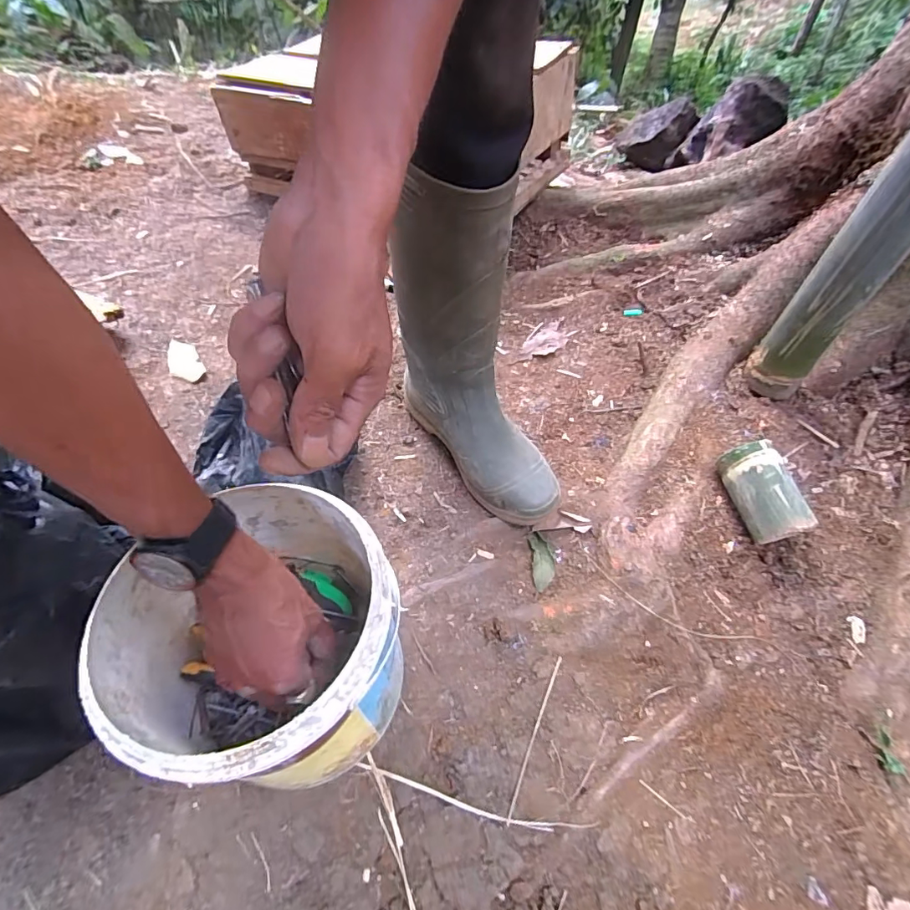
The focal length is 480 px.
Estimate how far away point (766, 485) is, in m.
0.493
